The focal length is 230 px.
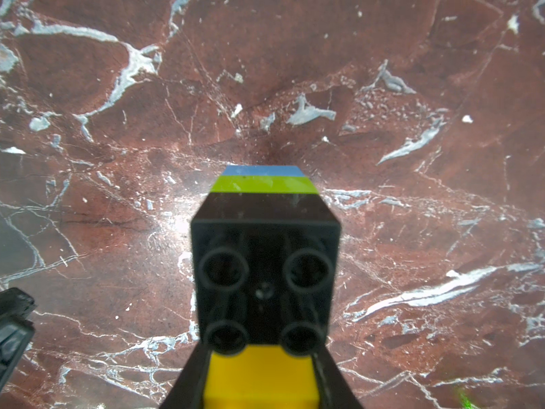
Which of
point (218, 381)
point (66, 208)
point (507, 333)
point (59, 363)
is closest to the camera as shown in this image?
point (218, 381)

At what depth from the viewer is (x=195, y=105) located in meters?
0.12

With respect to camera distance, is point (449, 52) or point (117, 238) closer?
point (449, 52)

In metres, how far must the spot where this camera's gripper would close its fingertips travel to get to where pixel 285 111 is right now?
0.10

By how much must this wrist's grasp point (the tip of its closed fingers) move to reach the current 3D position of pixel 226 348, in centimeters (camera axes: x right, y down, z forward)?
(-0.7, -1.5, -3.7)

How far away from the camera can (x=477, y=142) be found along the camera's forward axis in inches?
5.31

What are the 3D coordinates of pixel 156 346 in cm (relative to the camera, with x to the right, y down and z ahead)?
(-10.7, 12.1, 20.6)

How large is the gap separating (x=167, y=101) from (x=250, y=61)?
0.05 metres

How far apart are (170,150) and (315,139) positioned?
8.6 cm

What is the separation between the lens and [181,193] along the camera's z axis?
0.14 m

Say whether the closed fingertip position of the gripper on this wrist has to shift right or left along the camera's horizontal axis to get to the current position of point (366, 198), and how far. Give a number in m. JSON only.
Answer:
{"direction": "right", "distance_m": 0.063}

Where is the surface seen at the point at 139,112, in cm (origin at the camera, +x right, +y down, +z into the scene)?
(-7.6, -4.9, 12.5)

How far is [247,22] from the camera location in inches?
4.33

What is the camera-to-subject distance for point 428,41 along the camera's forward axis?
4.52 inches

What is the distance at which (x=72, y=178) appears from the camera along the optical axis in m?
0.14

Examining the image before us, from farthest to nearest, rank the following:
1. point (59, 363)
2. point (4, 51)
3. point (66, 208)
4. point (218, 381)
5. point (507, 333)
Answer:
point (59, 363)
point (507, 333)
point (66, 208)
point (4, 51)
point (218, 381)

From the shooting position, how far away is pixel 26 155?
5.29 inches

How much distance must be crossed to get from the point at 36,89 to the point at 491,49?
9.40 inches

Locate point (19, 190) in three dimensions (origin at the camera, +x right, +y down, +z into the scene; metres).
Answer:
(-0.170, -0.009, 0.143)

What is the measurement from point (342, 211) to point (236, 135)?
80 mm

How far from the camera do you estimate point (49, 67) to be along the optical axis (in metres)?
0.12

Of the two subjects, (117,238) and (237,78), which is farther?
(117,238)

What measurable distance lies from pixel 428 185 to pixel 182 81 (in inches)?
6.05

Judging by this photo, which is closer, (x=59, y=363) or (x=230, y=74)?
(x=230, y=74)

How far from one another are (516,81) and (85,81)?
0.23 m

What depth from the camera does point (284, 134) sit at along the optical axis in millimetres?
131

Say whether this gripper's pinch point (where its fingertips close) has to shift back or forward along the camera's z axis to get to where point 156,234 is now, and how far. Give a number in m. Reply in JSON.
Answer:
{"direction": "forward", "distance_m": 0.062}
